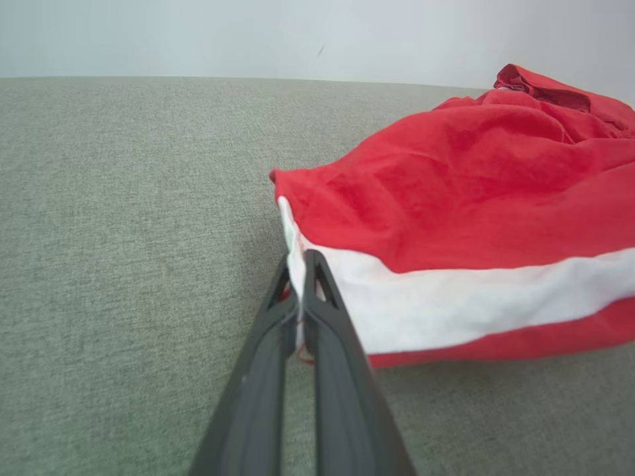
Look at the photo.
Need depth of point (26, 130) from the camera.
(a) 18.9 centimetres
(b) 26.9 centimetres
a
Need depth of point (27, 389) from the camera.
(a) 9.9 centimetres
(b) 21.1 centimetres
a
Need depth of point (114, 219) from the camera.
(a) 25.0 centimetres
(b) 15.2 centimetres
b
